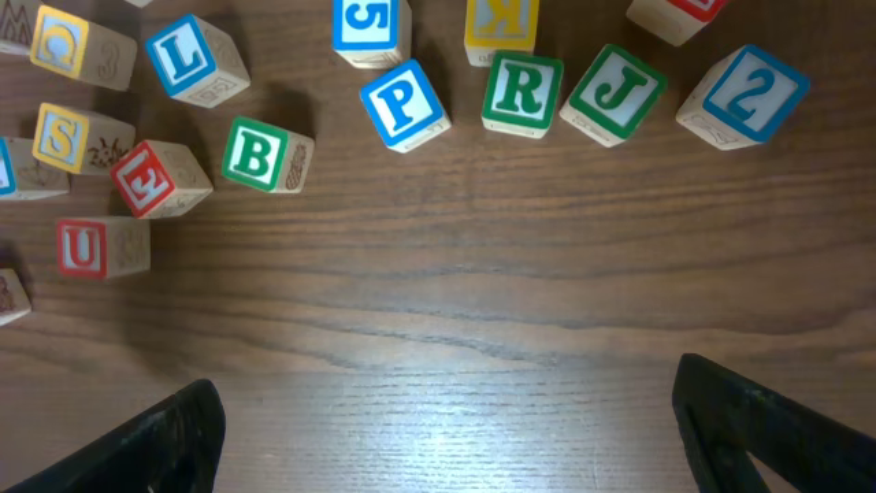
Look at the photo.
remaining TCP advance to the yellow-faced cube located at 84,141 = 0.15 m
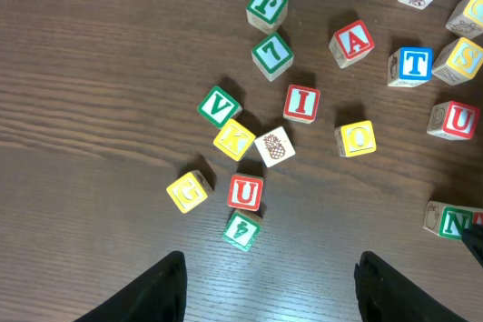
remaining TCP advance to the pineapple-picture cube located at 273,145 = 0.19 m
